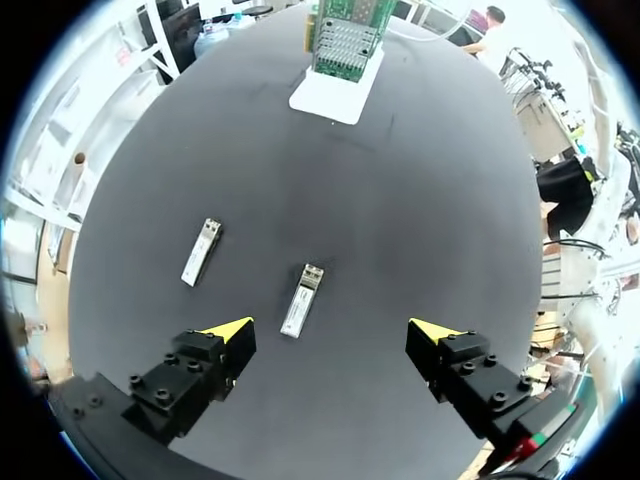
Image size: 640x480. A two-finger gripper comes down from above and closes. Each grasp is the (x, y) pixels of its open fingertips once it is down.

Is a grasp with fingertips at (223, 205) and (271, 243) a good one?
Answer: No

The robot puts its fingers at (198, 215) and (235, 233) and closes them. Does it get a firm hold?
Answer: Yes

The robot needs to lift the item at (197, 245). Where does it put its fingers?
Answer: [[196, 225], [225, 245]]

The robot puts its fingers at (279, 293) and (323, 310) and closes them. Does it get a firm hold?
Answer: Yes

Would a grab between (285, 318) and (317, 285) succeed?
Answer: No

